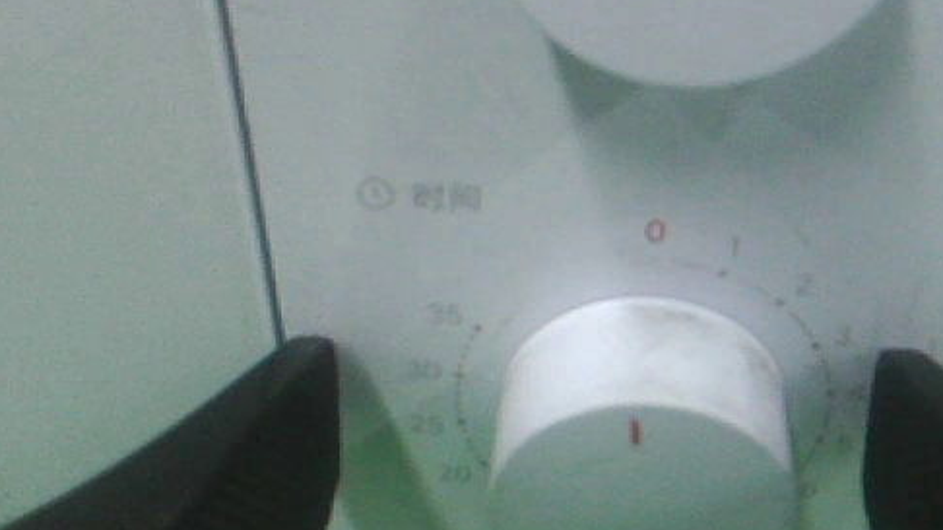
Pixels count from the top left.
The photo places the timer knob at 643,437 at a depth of 0.105 meters.
